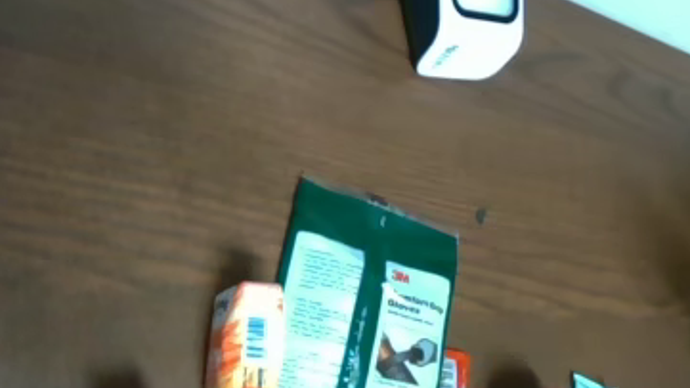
i need the depth for the spot at pixel (333, 230)
I need it in cm. -> 45.2
what is distance between the spot at pixel (33, 322) and the spot at pixel (440, 62)
I need it in cm. -> 35.0
What's the camera depth reading for the spot at pixel (60, 169) in cm? -> 39.8
How far is the spot at pixel (33, 322) from me, looking through this camera in cm? -> 36.7
Determine the distance from the spot at pixel (60, 169) to the spot at pixel (289, 109). I need it in cm. -> 15.7
Need the farther of the spot at pixel (664, 232) and the spot at pixel (375, 203) from the camera. -> spot at pixel (664, 232)
Determine the distance from the spot at pixel (375, 203) to the spot at pixel (333, 230). I need it in cm. -> 4.4
